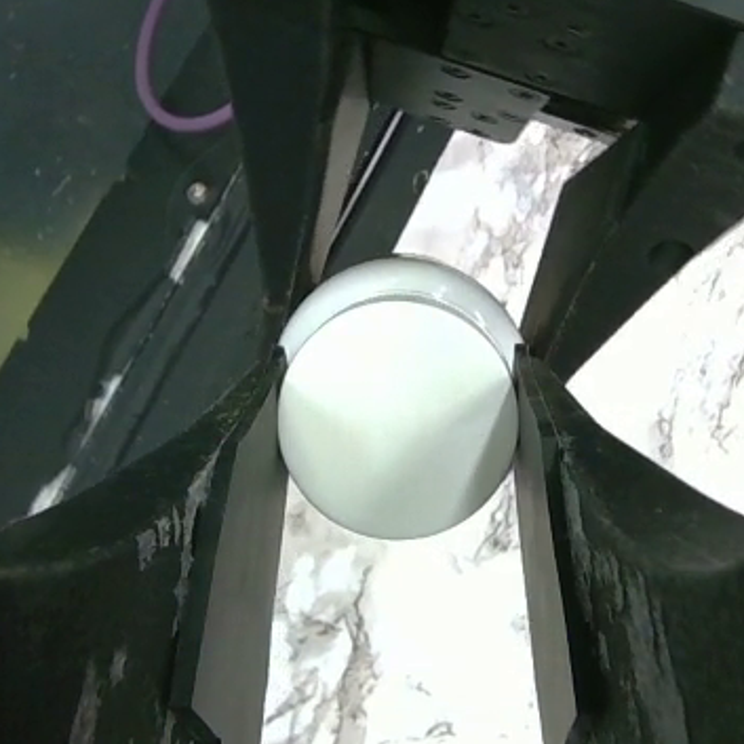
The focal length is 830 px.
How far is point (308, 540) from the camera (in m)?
0.407
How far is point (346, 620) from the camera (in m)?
0.396
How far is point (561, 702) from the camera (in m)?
0.097
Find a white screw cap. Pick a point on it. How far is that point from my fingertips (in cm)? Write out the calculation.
Where the fingertips would meet: at (403, 381), depth ≈ 14.9 cm
White screw cap: at (395, 426), depth ≈ 13.1 cm
Forward = object depth - fingertip depth = 13.1 - 14.9 = -1.8 cm
Right of the fingertips ≈ -0.1 cm
Down from the fingertips ≈ 0.5 cm
Distance = sqrt(forward^2 + right^2 + down^2) = sqrt((-1.8)^2 + (-0.1)^2 + 0.5^2) = 1.9 cm
